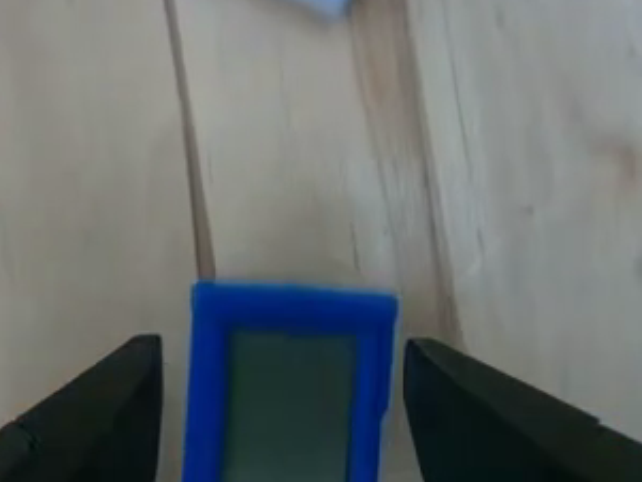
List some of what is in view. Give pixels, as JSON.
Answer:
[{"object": "grey display panel", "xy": [293, 472]}]

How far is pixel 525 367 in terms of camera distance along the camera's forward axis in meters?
0.158

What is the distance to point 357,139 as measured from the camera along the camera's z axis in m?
0.157

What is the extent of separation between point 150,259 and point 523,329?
0.083 m

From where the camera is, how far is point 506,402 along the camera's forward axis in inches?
3.30

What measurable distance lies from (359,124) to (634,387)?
0.082m

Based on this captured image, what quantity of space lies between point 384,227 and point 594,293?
0.047 meters

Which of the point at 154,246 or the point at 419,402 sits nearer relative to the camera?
the point at 419,402

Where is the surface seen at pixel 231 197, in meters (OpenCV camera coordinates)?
(-0.020, -0.010, 0.153)

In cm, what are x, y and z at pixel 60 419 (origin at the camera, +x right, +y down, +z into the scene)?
(-2.8, 1.9, 7.2)

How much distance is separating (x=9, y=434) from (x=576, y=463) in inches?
2.21

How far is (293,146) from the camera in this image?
15.6 centimetres

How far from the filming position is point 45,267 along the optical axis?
0.148m

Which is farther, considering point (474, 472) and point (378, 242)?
point (378, 242)

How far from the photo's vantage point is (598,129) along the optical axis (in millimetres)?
163

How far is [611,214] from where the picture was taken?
16.2cm

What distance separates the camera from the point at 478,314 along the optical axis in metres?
0.158
